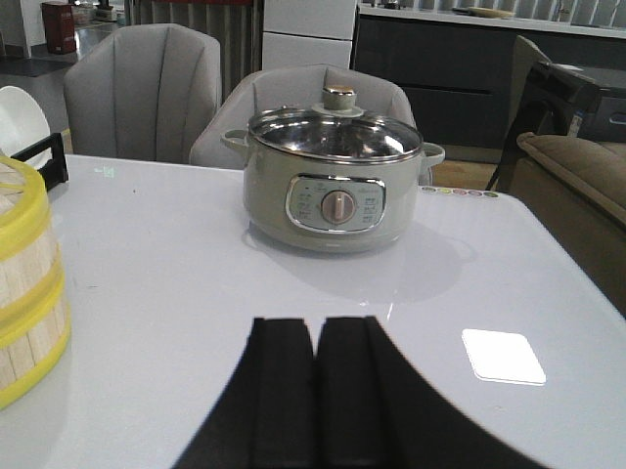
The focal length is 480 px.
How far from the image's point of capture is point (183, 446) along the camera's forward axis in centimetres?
36.7

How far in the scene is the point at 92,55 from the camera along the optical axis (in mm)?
1439

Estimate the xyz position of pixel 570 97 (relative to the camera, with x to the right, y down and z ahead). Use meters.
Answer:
(0.966, -0.467, 1.800)

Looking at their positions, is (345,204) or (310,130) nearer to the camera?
(345,204)

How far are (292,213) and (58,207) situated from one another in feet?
1.166

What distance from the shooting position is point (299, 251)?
640 mm

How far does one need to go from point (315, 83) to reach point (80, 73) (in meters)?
0.794

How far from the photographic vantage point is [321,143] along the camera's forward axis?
59.3cm

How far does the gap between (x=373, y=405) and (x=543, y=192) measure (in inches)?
62.69

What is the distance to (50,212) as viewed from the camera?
16.62 inches

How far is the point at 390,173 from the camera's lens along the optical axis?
58.2 centimetres

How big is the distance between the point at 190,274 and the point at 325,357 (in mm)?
492

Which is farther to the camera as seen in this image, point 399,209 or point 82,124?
point 82,124

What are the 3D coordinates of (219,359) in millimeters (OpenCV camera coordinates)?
(-84, 127, 450)

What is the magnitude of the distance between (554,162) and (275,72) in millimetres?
942

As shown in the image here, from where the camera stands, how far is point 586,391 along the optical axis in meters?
0.453

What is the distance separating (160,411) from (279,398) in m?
0.348

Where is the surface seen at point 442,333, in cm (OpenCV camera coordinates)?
(14.0, 11.6, 50.8)

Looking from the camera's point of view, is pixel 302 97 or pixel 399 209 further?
pixel 302 97

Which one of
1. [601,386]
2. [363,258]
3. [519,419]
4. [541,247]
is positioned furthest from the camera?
[541,247]

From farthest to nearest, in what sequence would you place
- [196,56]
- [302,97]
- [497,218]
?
1. [196,56]
2. [302,97]
3. [497,218]

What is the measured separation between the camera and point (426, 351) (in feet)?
1.573

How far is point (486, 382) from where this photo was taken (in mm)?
449
